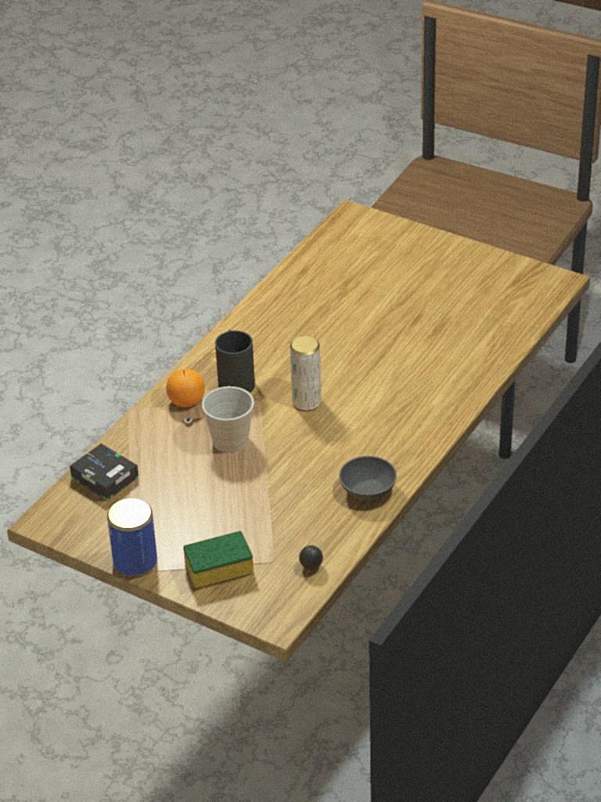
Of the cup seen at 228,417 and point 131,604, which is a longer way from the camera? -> point 131,604
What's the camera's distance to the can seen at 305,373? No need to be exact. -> about 341 cm
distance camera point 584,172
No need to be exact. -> about 423 cm
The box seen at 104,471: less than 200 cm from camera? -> no
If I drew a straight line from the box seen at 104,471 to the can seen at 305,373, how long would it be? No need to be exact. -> about 40 cm
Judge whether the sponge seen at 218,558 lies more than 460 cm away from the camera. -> no
